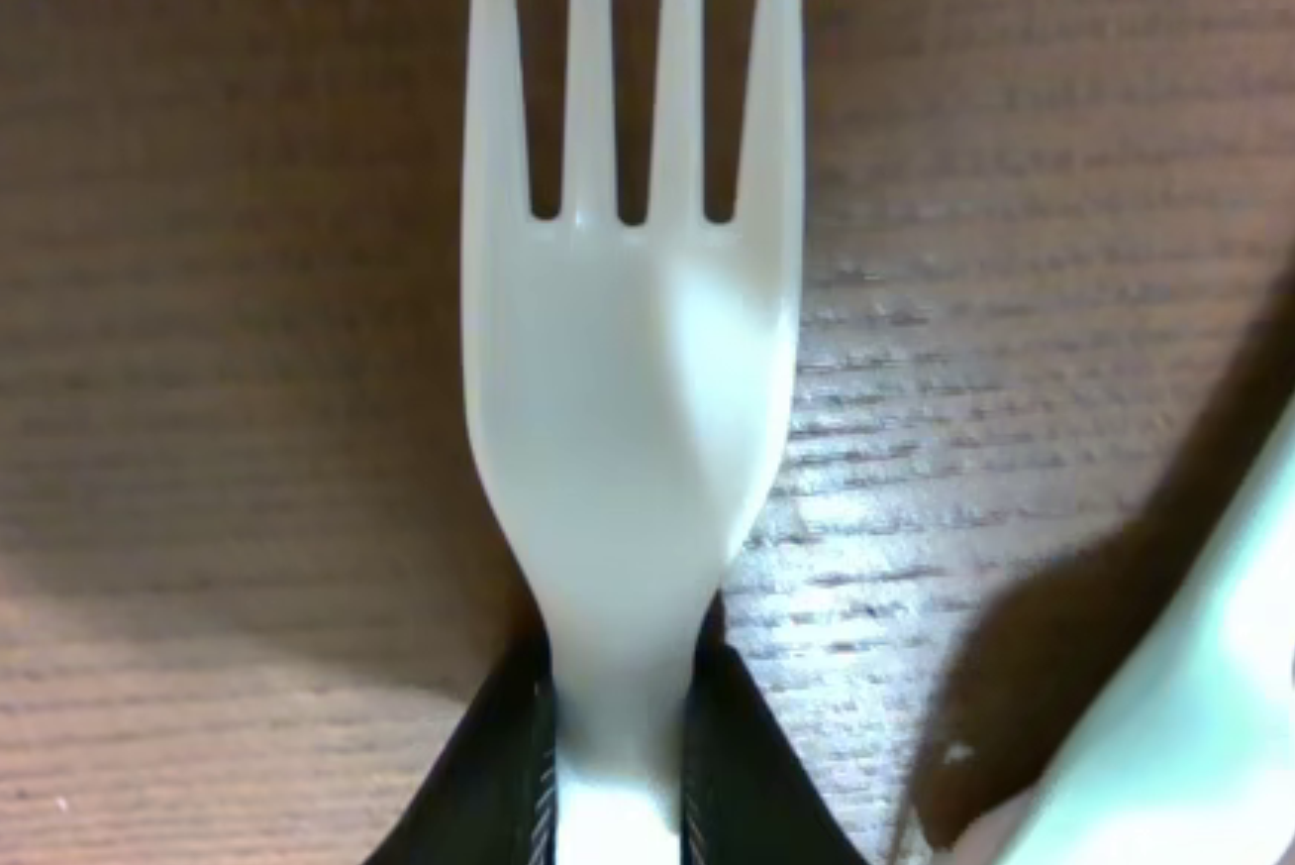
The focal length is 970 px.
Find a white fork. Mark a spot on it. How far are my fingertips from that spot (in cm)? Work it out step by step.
Where the fingertips would meet: at (595, 696), depth ~ 9.5 cm
White fork: at (631, 322), depth ~ 7.6 cm
Forward = object depth - fingertip depth = 7.6 - 9.5 = -1.9 cm
Right of the fingertips ~ 0.3 cm
Down from the fingertips ~ -3.6 cm
Distance = sqrt(forward**2 + right**2 + down**2) = sqrt((-1.9)**2 + 0.3**2 + (-3.6)**2) = 4.1 cm
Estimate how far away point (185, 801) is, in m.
0.101
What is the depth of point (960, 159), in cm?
7.5
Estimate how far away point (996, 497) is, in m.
0.090
